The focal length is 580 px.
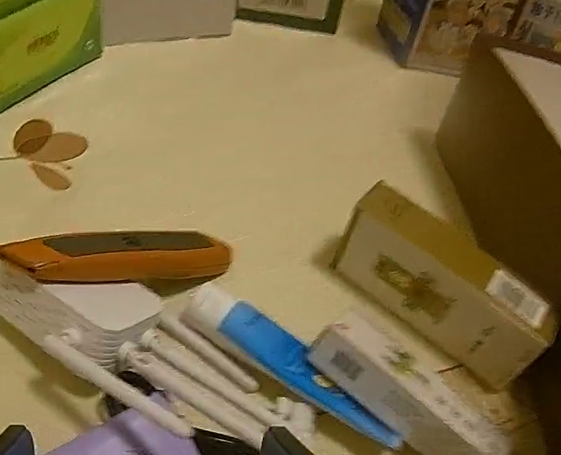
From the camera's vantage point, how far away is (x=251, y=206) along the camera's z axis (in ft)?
1.363

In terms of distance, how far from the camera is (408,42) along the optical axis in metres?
0.585

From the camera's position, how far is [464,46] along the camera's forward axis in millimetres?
589

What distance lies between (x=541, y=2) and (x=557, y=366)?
1.322 ft

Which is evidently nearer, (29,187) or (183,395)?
(183,395)

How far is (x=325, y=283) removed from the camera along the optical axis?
0.383 meters

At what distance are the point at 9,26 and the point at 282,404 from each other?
13.26 inches

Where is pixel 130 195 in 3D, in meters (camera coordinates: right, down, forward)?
(-0.104, -0.023, 0.399)

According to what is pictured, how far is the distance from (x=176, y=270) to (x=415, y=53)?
0.391m

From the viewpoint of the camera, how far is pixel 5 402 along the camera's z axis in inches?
10.98

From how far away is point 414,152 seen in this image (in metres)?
0.505

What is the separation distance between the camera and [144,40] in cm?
53.7

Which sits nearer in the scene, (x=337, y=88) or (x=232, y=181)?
(x=232, y=181)

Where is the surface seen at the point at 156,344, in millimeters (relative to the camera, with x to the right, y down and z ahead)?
(-65, 61, 297)

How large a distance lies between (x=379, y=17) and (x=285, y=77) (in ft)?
0.618

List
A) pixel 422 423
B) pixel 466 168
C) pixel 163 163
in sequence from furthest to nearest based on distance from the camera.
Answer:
pixel 466 168 → pixel 163 163 → pixel 422 423

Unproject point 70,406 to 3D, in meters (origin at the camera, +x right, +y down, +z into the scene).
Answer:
(-0.111, 0.095, 0.287)

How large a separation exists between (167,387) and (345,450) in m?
0.107

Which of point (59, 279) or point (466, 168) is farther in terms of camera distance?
point (466, 168)

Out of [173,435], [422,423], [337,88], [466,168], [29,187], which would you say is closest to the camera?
[173,435]

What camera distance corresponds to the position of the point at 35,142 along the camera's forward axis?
41.8cm

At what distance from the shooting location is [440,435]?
0.954 ft

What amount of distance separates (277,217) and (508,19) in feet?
1.204
